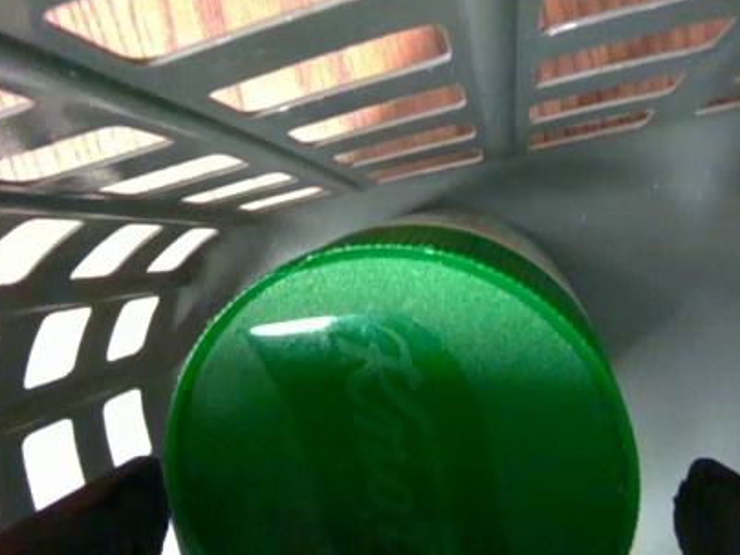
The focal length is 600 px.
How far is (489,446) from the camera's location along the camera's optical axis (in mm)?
79

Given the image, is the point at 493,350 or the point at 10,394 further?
the point at 10,394

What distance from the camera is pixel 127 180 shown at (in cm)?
10.1

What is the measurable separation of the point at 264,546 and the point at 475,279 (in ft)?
0.16

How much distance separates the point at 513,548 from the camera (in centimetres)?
8.0

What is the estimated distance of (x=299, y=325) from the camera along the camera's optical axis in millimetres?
82

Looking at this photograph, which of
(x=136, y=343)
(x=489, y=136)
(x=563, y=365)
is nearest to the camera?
(x=563, y=365)

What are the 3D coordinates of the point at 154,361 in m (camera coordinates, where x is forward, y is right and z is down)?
(0.169, -0.059, 0.023)

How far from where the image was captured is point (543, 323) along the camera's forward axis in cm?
7.5

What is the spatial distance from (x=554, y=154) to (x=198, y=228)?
90mm

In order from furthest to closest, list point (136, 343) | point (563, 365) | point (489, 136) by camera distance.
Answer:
point (136, 343), point (489, 136), point (563, 365)

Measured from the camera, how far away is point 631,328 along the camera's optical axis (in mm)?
150

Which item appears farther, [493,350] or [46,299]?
[46,299]

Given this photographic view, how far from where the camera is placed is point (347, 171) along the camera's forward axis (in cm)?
12.7

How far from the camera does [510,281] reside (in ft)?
0.25

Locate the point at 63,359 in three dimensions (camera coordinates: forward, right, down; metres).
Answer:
(0.140, -0.069, 0.019)

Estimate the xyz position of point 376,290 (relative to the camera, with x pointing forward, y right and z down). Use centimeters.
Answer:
(7.9, 0.1, 0.2)

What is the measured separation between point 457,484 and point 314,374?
25 millimetres

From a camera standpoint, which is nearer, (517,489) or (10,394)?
(517,489)

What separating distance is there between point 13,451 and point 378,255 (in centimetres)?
10.0

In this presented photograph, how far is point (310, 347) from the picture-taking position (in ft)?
0.27
